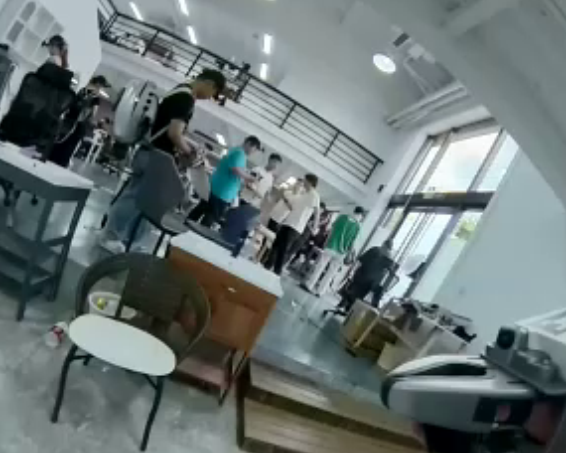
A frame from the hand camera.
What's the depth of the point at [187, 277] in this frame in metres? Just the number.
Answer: 1.41
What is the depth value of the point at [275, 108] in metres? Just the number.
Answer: 7.39
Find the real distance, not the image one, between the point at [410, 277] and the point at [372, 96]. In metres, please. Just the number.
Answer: 4.78
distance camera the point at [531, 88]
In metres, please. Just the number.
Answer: 1.86
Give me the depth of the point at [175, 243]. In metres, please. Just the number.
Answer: 1.49
